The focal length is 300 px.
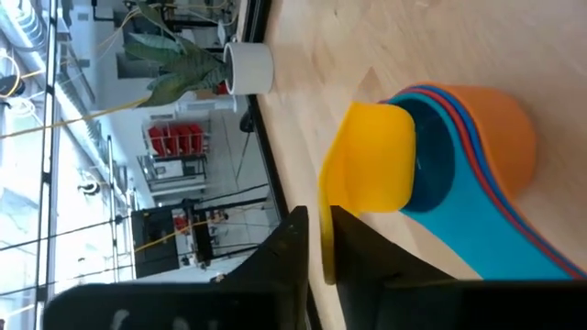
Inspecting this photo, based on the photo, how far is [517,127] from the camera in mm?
160

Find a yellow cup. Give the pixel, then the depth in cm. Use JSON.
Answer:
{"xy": [372, 170], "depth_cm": 15.3}

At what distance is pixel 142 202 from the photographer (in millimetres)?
4572

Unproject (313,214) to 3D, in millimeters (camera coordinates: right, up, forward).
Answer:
(28, -73, 472)

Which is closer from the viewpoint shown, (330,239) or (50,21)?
(330,239)

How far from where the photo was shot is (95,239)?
370.4cm

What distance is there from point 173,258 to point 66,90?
124.05 inches

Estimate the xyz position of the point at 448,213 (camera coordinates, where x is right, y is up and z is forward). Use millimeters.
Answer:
(80, -24, 155)

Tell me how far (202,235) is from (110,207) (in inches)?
81.14

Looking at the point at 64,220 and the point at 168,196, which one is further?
the point at 168,196

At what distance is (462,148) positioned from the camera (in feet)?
0.47

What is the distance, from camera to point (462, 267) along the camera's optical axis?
0.22m

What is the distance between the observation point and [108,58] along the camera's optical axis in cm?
428.2

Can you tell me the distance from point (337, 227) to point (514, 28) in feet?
0.56

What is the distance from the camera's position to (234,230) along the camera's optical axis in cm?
359.8

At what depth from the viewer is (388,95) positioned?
0.904 feet

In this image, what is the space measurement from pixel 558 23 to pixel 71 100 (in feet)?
16.88

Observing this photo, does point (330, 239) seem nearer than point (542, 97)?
Yes
